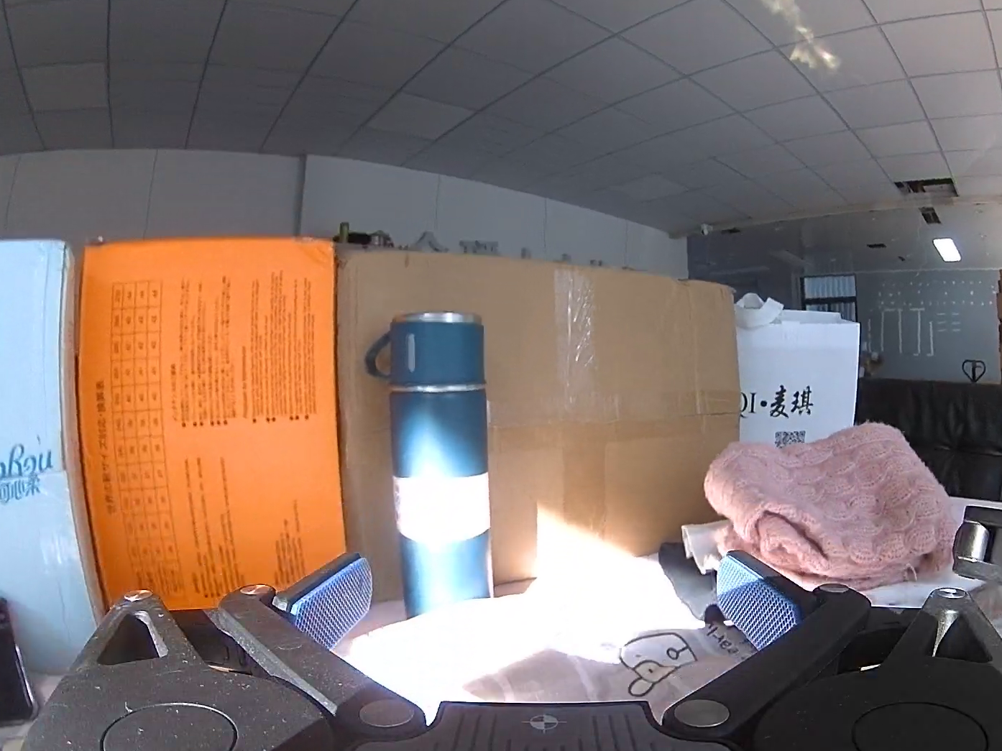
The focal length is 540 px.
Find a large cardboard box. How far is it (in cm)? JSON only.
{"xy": [614, 383], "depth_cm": 48.8}
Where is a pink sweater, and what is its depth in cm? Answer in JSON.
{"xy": [849, 507], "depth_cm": 33.6}
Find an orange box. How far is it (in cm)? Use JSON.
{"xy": [206, 344], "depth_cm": 31.4}
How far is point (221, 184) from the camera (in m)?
3.065
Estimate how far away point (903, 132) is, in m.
2.688
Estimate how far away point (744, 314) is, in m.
0.615
